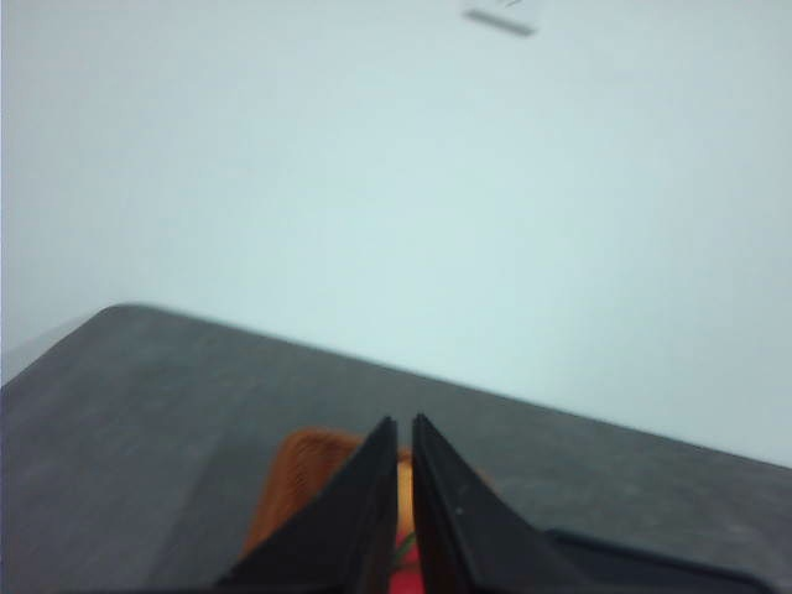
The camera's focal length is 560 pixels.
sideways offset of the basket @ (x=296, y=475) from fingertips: Left by 9.4 cm
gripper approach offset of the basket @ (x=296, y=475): 29.0 cm
